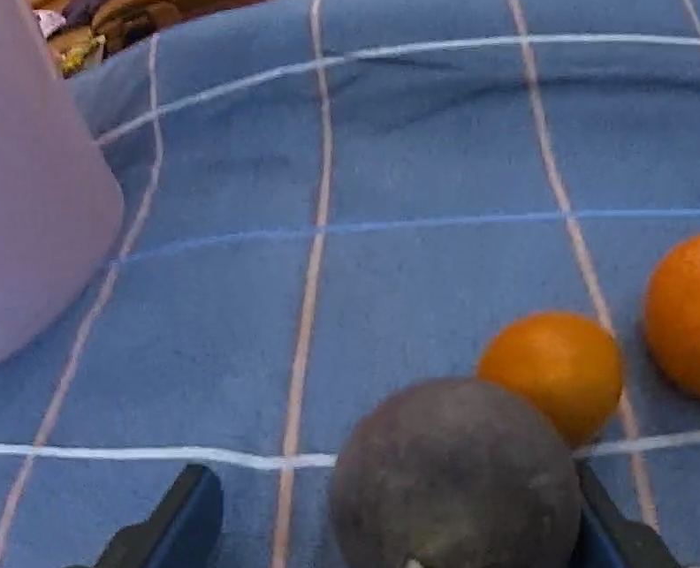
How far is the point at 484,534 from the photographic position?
0.07m

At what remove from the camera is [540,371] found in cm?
11.2

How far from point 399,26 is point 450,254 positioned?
0.382 ft

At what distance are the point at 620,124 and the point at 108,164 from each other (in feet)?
0.83

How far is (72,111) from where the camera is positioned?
0.695 feet

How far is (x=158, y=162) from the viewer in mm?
256

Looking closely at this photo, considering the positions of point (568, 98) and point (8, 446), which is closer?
point (8, 446)

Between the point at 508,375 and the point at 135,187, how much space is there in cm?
20.9

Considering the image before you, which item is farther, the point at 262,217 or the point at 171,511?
the point at 262,217

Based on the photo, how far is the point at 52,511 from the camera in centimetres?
13.2

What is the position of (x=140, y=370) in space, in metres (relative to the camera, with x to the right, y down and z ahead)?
(-0.069, 0.027, 0.167)

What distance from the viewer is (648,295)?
0.13 m

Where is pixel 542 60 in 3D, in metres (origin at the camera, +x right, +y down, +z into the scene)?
(0.081, -0.099, 0.210)

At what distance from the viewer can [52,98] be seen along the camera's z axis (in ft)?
0.63

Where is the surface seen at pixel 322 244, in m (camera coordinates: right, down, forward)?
(-0.010, -0.014, 0.193)

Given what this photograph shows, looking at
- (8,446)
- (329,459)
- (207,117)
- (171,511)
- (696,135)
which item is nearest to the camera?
(171,511)

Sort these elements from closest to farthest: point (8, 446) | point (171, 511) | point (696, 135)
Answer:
1. point (171, 511)
2. point (8, 446)
3. point (696, 135)

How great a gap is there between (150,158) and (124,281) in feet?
0.27

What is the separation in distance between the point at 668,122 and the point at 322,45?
0.16m

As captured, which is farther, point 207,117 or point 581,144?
point 207,117

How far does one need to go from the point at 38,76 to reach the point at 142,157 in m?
0.08

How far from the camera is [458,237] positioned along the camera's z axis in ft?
0.61

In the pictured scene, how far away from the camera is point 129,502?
0.432 feet
